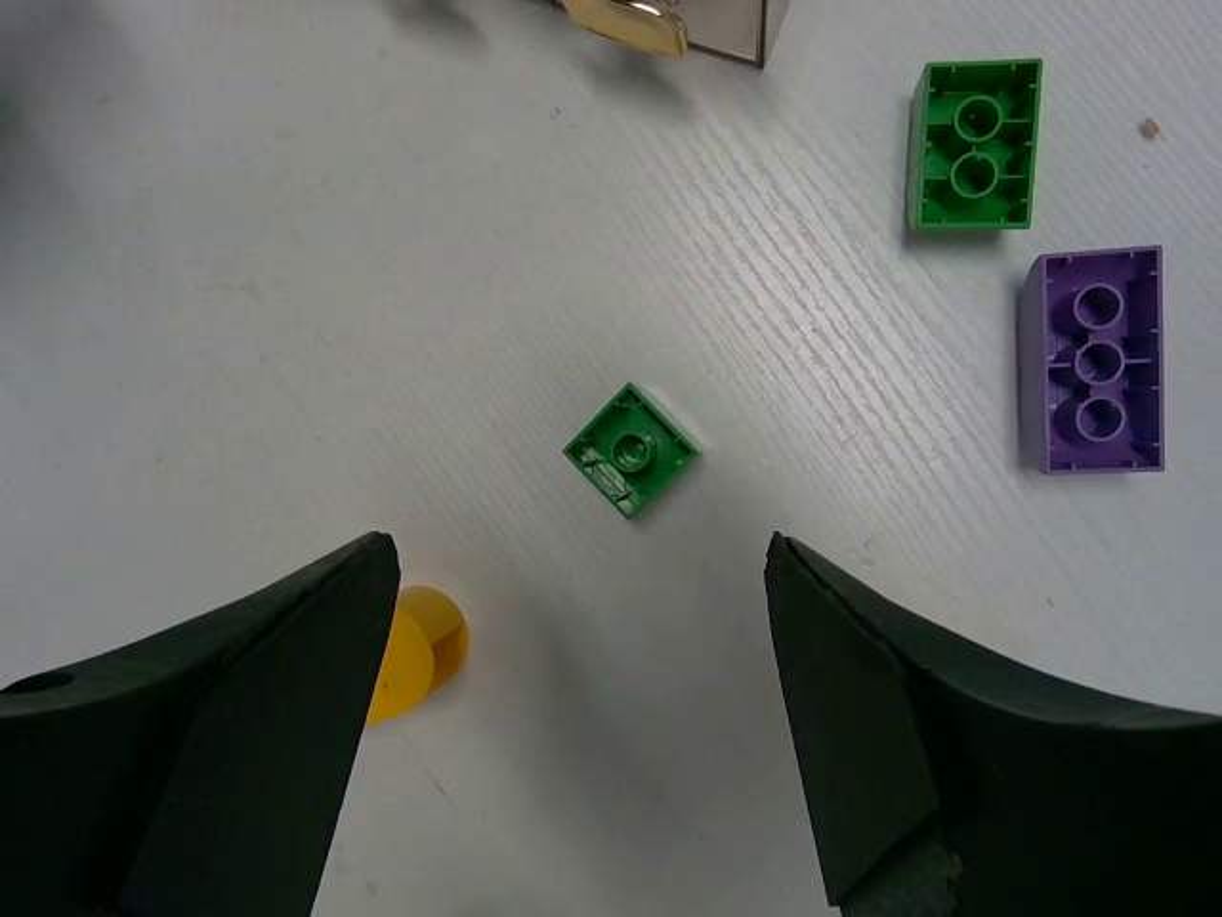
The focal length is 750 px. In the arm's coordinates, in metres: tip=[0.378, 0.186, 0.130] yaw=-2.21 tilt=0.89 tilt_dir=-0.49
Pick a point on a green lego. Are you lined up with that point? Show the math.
Green lego: pixel (974, 134)
Where the gripper would land if lowered vertically: (652, 514)
Gap right in the image ~ 0.099 m
Gap up in the image ~ 0.117 m
Image right, in the arm's axes = (cos(yaw), sin(yaw)) = (cos(-2.21), sin(-2.21)) = (-0.597, -0.803)
Image up, in the arm's axes = (-sin(yaw), cos(yaw)) = (0.803, -0.597)
Move = gap right * image right + gap up * image up = 0.099 * (-0.597, -0.803) + 0.117 * (0.803, -0.597) = (0.035, -0.149) m
Goal = tip + move = (0.378, 0.186) + (0.035, -0.149) = (0.413, 0.037) m
Length of the move = sqrt(0.035**2 + (-0.149)**2) = 0.153 m
Lined up (within 0.02 m)? 0.153 >= 0.02, so no
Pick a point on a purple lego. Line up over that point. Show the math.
Purple lego: pixel (1093, 304)
Where the gripper would land if lowered vertically: (652, 514)
Gap right in the image ~ 0.132 m
Gap up in the image ~ 0.066 m
Image right, in the arm's axes = (cos(yaw), sin(yaw)) = (cos(-2.21), sin(-2.21)) = (-0.597, -0.803)
Image up, in the arm's axes = (-sin(yaw), cos(yaw)) = (0.803, -0.597)
Move = gap right * image right + gap up * image up = 0.132 * (-0.597, -0.803) + 0.066 * (0.803, -0.597) = (-0.026, -0.145) m
Goal = tip + move = (0.378, 0.186) + (-0.026, -0.145) = (0.352, 0.041) m
Length of the move = sqrt((-0.026)**2 + (-0.145)**2) = 0.147 m
Already lined up (within 0.02 m)? 0.147 >= 0.02, so no
